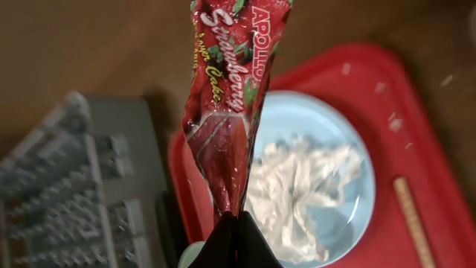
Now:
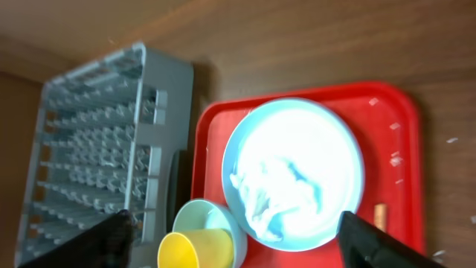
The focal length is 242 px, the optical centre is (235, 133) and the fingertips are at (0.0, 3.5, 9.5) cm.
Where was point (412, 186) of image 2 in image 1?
[425, 147]
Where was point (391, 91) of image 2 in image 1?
[362, 50]
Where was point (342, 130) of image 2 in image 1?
[326, 113]
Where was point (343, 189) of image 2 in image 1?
[351, 176]
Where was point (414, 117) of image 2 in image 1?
[398, 70]
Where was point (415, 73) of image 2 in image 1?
[379, 23]
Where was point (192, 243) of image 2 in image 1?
out of view
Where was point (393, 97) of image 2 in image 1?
[367, 56]
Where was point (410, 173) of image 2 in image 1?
[418, 132]
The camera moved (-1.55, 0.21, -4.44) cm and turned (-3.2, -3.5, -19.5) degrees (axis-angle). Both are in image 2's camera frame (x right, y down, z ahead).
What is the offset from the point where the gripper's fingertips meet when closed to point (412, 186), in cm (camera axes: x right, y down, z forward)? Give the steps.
In image 1: (425, 147)
Lens distortion: small
Without the rotation = (425, 147) rotated by (3.2, 3.5, 19.5) degrees = (434, 202)
Parallax in x = 434 - 412 = 22 px
Pixels from centre = 434 - 235 = 199 px
Depth = (focal length * move right - pixels from centre * move ahead) / parallax = (242 * (-1.55) - 199 * (-4.44)) / 22 = (-375.1 - (-883.56)) / 22 = 508.46 / 22 = 23.1 cm
Right of the camera ~ 17.1 cm
Down from the camera ~ 5.1 cm
From the fingertips = (right, down, depth) - fingertips = (17.1, 5.1, 23.1) - (0.0, 3.5, 9.5) = (17.1, 1.6, 13.6) cm
Is that point where the fingertips would close? no
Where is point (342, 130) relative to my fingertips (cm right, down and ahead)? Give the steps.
In image 1: (326, 113)
Lens distortion: small
Without the rotation = (326, 113) rotated by (3.2, 3.5, 19.5) degrees = (347, 134)
Parallax in x = 347 - 342 = 5 px, too small to triangulate
Depth ~ 26.2 cm
Right of the camera = (x - centre x) * depth / focal length = (342 - 235) * 26.2 / 242 = 11.6 cm
Down from the camera = (y - centre y) * depth / focal length = (130 - 133) * 26.2 / 242 = -0.3 cm
From the fingertips = (right, down, depth) - fingertips = (11.6, -0.3, 26.2) - (0.0, 3.5, 9.5) = (11.6, -3.8, 16.7) cm
Is that point where the fingertips would close? no
